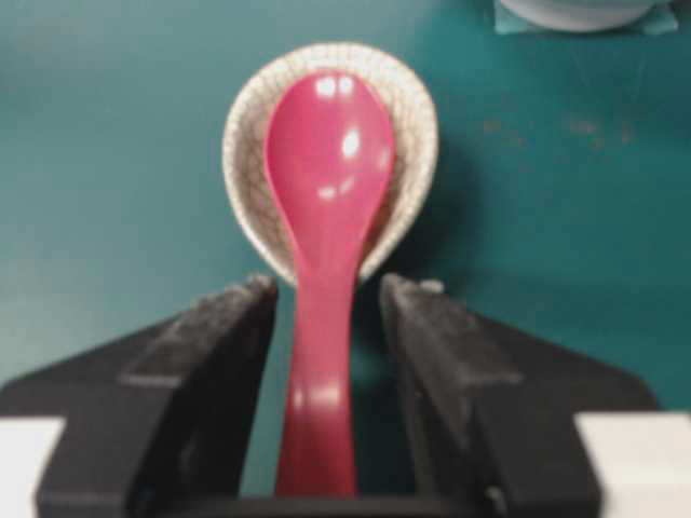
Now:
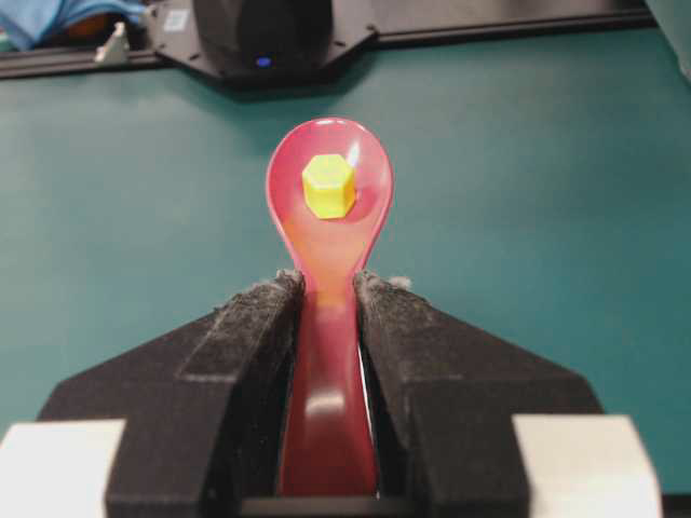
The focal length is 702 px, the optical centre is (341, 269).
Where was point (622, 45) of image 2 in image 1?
out of view
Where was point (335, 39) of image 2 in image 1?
out of view
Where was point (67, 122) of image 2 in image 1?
out of view
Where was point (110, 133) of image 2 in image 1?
out of view
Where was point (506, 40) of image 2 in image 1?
out of view
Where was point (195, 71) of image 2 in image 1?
out of view
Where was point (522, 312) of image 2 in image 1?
out of view
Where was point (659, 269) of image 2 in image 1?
out of view
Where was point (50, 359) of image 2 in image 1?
out of view
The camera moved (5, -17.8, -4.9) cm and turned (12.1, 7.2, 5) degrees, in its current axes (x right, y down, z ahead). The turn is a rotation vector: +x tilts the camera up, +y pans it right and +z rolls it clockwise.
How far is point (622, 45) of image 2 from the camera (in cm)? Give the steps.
Same point in image 1: out of view, so can't triangulate
Depth by eye ~ 64.6 cm
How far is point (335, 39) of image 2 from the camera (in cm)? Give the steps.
Same point in image 1: out of view, so can't triangulate
Depth by eye ~ 62.7 cm
